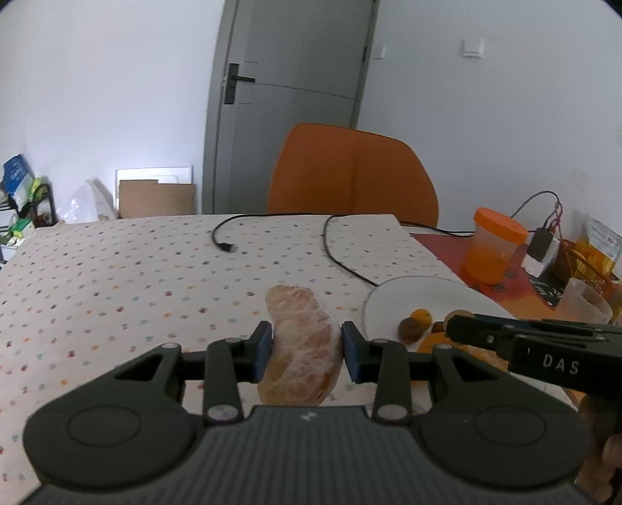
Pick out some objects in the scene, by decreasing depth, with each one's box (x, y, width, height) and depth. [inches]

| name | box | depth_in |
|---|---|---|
| cardboard box | [119, 180, 76, 38] | 53.7 |
| gray door | [214, 0, 159, 213] | 52.2 |
| orange chair | [268, 124, 171, 102] | 26.2 |
| orange plastic jar | [463, 207, 65, 77] | 15.0 |
| black cable | [211, 212, 102, 40] | 14.7 |
| white plate | [363, 276, 151, 65] | 11.3 |
| small orange fruit | [410, 308, 23, 23] | 10.8 |
| small brown fruit | [398, 318, 30, 27] | 10.3 |

